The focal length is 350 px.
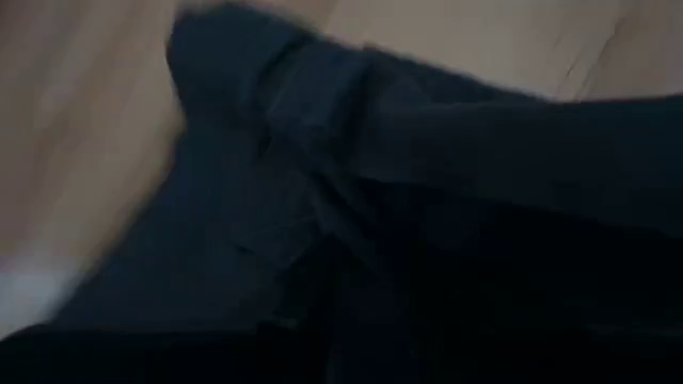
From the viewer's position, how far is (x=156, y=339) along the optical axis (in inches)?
1.38

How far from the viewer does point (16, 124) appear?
0.189 m

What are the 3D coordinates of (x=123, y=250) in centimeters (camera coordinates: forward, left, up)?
(16.1, 10.4, -2.6)

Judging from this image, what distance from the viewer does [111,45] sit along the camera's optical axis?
0.183 meters

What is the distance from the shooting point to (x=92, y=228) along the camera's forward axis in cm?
16.7

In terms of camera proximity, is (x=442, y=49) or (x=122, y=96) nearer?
(x=442, y=49)

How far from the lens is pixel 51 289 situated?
0.167m

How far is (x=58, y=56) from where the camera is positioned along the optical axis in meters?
0.190

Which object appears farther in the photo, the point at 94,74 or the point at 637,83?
the point at 94,74

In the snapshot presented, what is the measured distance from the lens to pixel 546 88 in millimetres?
130

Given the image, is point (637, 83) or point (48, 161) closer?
point (637, 83)

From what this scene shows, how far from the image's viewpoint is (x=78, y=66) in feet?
0.609

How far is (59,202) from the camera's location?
0.572 feet

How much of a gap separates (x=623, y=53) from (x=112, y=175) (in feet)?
0.740

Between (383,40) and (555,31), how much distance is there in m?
0.067

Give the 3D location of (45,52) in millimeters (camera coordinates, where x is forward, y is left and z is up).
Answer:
(193, 169, 81)

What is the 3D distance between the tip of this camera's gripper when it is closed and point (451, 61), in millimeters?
86

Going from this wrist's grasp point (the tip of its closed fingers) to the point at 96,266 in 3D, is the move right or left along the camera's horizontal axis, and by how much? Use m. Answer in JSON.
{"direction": "left", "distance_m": 0.129}

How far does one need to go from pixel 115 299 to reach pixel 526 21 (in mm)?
214

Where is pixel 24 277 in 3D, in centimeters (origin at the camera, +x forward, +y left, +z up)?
(17.2, 16.1, -4.1)

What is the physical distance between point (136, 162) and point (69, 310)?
3.04 inches

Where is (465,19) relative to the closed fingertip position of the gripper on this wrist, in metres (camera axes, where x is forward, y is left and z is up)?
(0.032, -0.040, 0.092)

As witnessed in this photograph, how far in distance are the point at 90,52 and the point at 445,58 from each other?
7.32 inches

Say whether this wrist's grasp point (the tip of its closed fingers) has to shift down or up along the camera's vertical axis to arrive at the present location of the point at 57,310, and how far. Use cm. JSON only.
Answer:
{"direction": "down", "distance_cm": 3.6}

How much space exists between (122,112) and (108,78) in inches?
0.91
